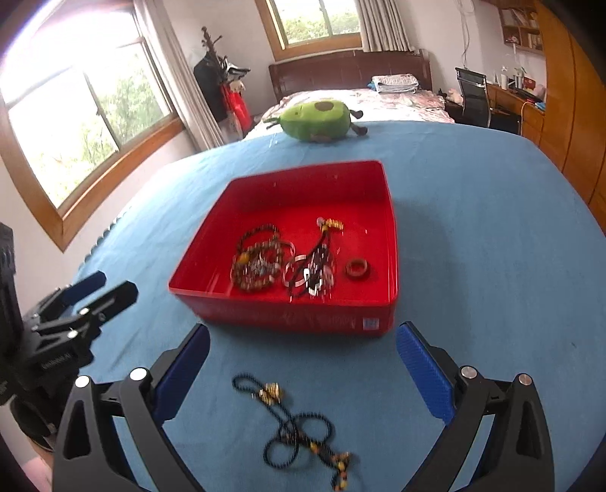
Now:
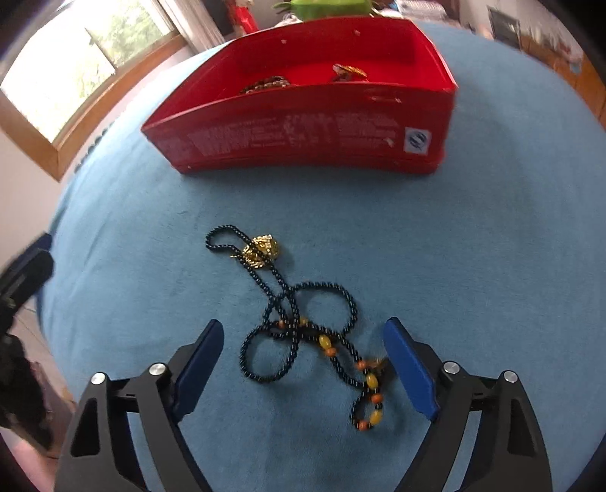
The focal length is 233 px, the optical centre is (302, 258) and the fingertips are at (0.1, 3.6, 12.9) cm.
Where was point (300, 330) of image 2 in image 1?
[299, 439]
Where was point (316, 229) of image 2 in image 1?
[306, 381]
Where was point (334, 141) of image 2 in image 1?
[316, 324]
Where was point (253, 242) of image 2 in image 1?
[266, 387]
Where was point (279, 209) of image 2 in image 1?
[281, 366]
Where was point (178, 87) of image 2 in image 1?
[191, 245]
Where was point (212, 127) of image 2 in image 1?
[230, 306]
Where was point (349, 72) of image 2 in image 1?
[329, 228]
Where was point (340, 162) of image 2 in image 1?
[321, 332]
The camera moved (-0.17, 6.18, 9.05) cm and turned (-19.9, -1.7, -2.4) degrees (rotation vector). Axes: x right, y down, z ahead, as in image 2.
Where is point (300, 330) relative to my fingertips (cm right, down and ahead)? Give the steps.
Match in image 1: (299, 439)
Lens distortion: too large to triangulate
Estimated depth ≈ 12.2 cm
Right of the camera = (x - centre x) · depth / focal length = (300 - 302) · 12.2 / 233 = -0.1 cm
Down from the camera = (y - centre y) · depth / focal length = (330 - 258) · 12.2 / 233 = 3.8 cm
From the fingertips = (right, down, depth) - fingertips = (-0.1, 3.8, 12.2) - (0.1, 3.6, 12.9) = (-0.2, 0.2, -0.7) cm
Between the fingers? yes
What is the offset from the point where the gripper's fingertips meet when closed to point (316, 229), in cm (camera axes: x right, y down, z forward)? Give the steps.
Match in image 1: (306, 381)
Lens distortion: too large to triangulate
Estimated depth ≈ 14.6 cm
Right of the camera = (x - centre x) · depth / focal length = (316 - 302) · 14.6 / 233 = 0.9 cm
Down from the camera = (y - centre y) · depth / focal length = (229 - 258) · 14.6 / 233 = -1.8 cm
From the fingertips = (right, down, depth) - fingertips = (0.9, -1.8, 14.6) - (0.1, 3.6, 12.9) = (0.8, -5.4, 1.7) cm
Between the fingers? no
